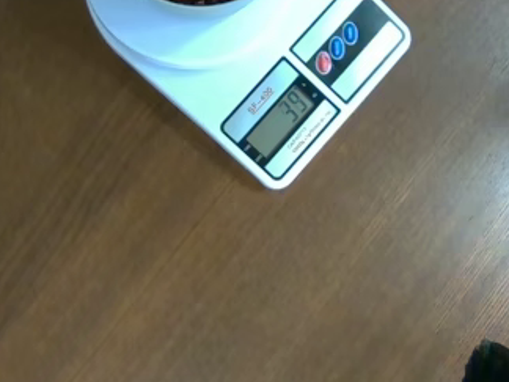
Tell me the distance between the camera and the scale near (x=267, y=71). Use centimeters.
35.1 centimeters
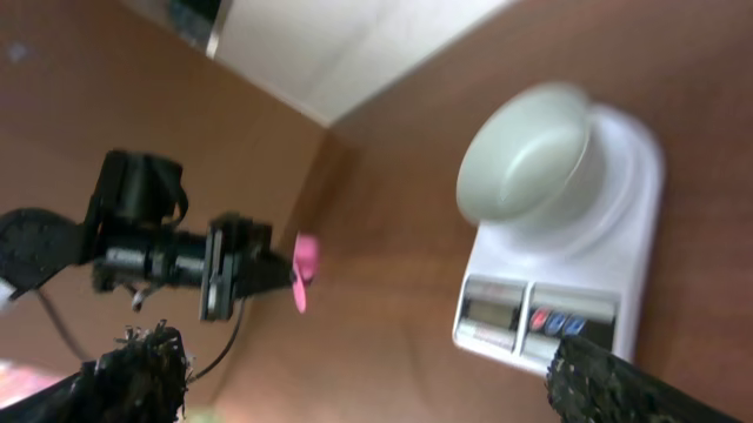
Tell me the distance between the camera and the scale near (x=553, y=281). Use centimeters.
29.1 centimeters
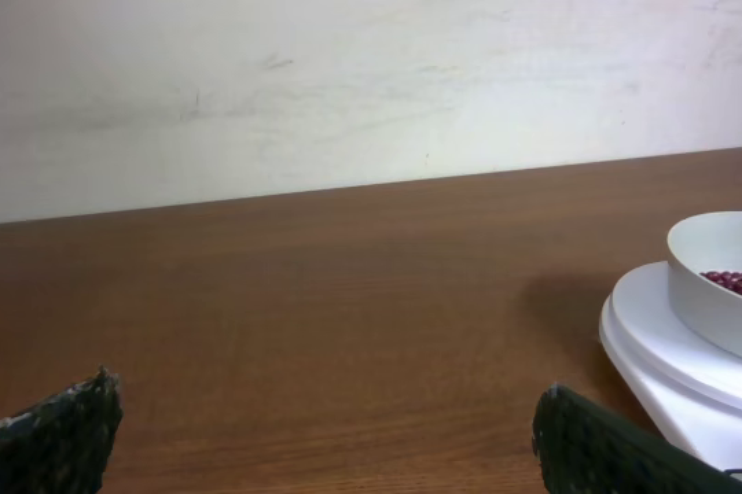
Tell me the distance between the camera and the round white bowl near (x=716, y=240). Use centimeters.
30.7 centimeters
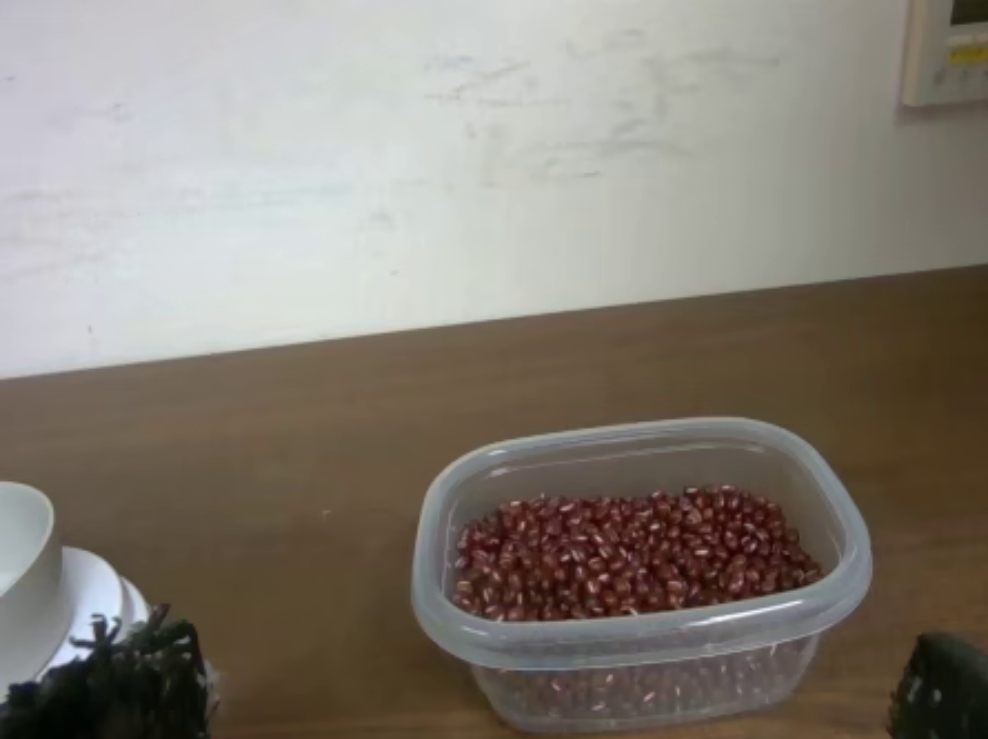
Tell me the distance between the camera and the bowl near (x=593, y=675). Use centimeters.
24.2 centimeters
